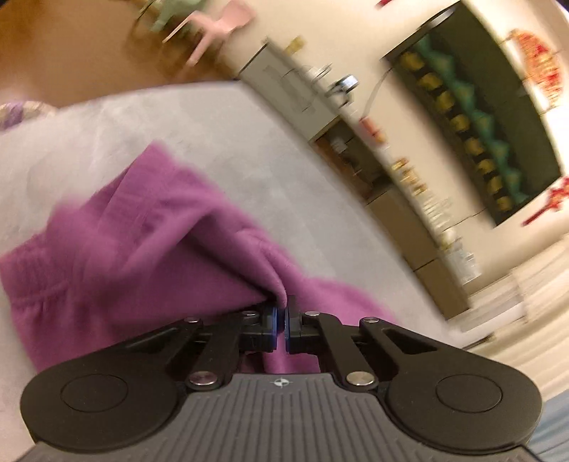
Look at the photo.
The grey marble table at (270, 171) is at a depth of 0.37 m.
Measured from the camera, the low sideboard at (402, 213) is 1.46 m away.
The low sideboard at (402, 213) lies at a distance from the grey marble table at (270, 171) of about 1.30 m.
In camera coordinates, the spot at (462, 81) has a depth of 1.18 m.
